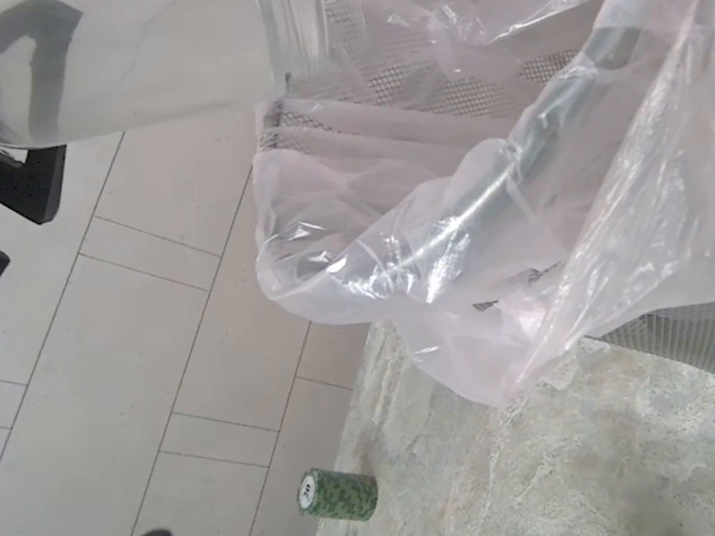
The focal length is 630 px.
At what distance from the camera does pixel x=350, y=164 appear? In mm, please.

approximately 301 millimeters

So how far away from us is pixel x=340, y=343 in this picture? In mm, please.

approximately 816 millimeters

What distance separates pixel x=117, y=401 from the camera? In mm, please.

approximately 719 millimeters

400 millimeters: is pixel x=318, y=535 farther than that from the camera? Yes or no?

yes

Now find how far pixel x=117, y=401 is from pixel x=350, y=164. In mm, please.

approximately 507 millimeters

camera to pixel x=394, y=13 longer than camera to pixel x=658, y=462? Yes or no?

no

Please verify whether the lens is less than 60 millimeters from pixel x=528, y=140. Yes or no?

no

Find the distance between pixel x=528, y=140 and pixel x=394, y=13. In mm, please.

approximately 216 millimeters

